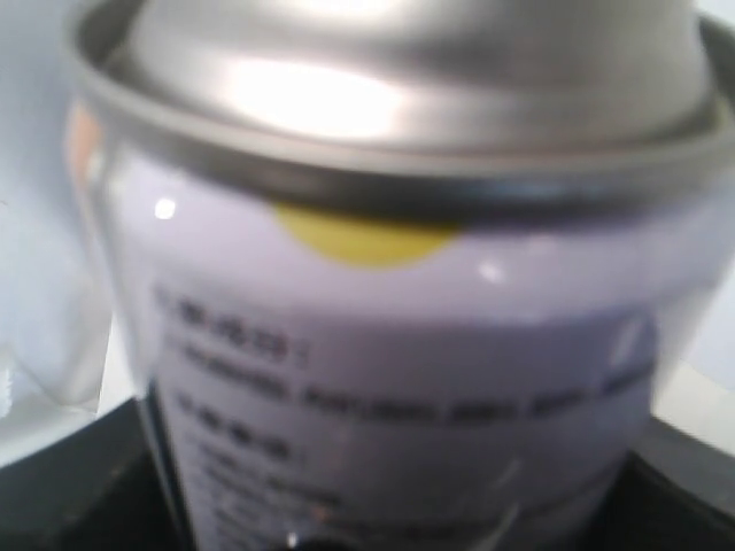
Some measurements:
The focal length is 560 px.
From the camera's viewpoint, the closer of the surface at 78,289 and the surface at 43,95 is the surface at 43,95.
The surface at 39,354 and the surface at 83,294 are 0.082 m apart.
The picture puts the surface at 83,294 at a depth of 0.608 m.
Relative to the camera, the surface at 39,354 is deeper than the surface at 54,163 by 0.103 m.
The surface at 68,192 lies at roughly 0.534 m from the camera.
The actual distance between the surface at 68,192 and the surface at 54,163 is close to 0.032 m.
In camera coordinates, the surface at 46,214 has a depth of 0.534 m.
